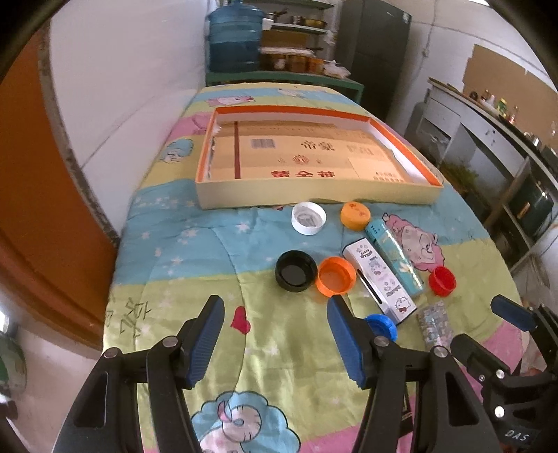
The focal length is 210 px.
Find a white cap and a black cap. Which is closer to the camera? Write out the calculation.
White cap: at (309, 216), depth ≈ 19.3 cm
Black cap: at (295, 268), depth ≈ 15.9 cm
Comparison: 15.9 < 19.3
Answer: black cap
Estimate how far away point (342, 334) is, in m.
0.09
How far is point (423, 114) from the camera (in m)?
1.04
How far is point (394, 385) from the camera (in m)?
0.05
